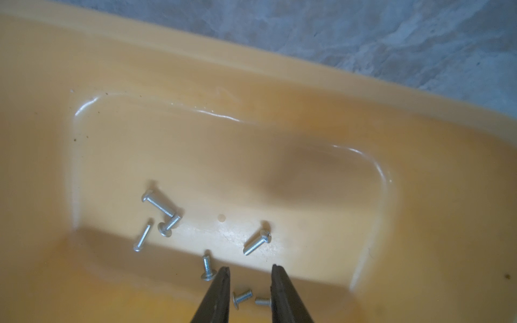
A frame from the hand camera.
distance camera the small silver screw seen at (264, 238)
Reply in plain English.
The depth at the small silver screw seen at (264, 238) is 13.3 cm.
